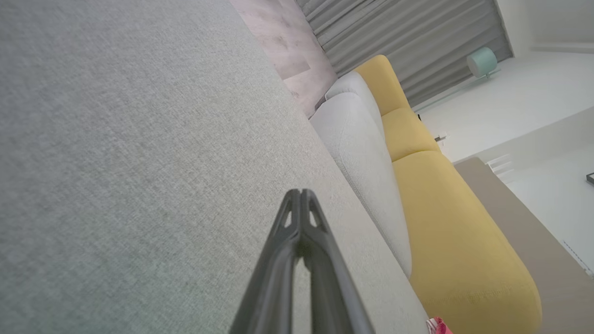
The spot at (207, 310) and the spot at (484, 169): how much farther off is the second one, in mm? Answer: 1415 mm.
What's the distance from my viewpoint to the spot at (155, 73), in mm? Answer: 168 mm.
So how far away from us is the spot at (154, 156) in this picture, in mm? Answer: 141 mm.
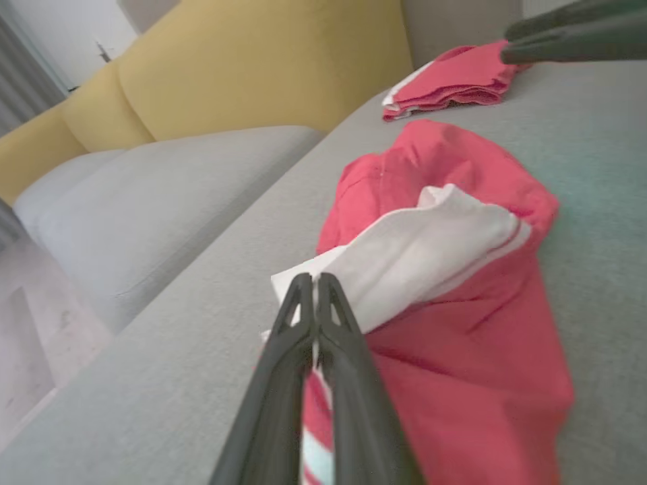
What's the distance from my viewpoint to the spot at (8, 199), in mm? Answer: 1999 mm.
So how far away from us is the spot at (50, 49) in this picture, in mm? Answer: 2230 mm.
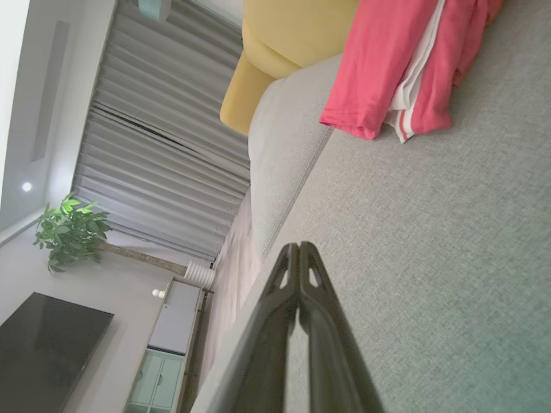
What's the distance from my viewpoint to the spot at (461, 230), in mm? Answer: 145 mm.
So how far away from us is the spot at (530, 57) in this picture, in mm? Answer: 148 mm.
